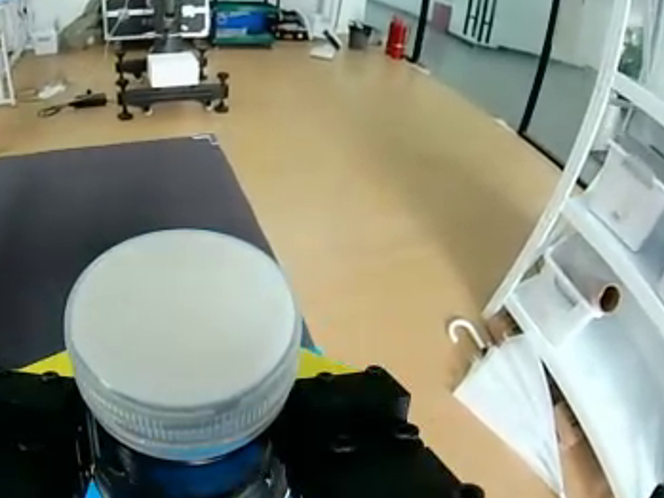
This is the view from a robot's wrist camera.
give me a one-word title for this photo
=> workshop
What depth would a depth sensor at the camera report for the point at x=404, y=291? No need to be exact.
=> 1.6 m
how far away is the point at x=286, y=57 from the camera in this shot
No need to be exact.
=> 3.3 m
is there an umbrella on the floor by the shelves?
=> yes, a white one
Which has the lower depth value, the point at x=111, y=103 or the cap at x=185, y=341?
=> the cap at x=185, y=341
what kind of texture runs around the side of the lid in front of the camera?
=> fine vertical ridges
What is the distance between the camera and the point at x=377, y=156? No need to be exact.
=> 2.3 m
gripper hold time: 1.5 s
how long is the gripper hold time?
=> 1.5 s
